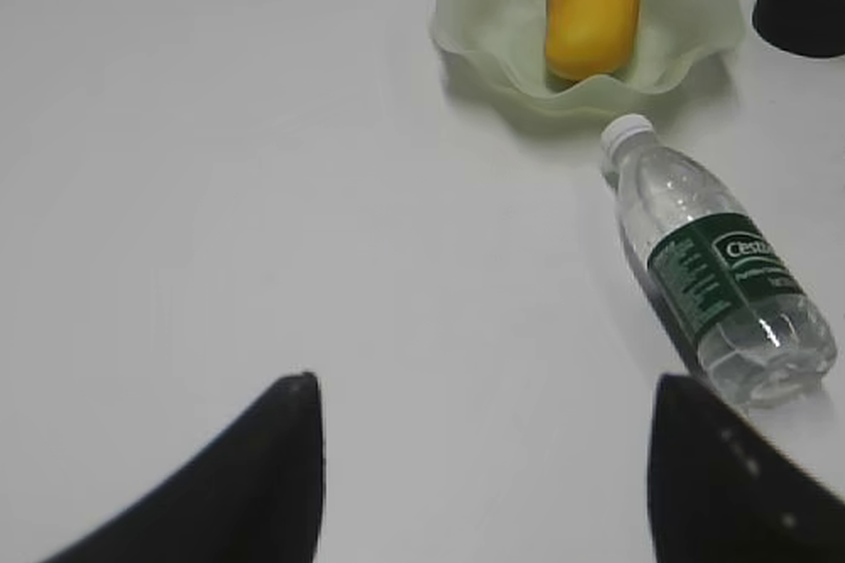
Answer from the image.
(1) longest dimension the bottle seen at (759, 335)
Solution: Approx. 17.4 cm
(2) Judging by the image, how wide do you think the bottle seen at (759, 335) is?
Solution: Approx. 5.6 cm
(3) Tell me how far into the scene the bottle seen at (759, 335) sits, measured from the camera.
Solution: Approx. 36.5 cm
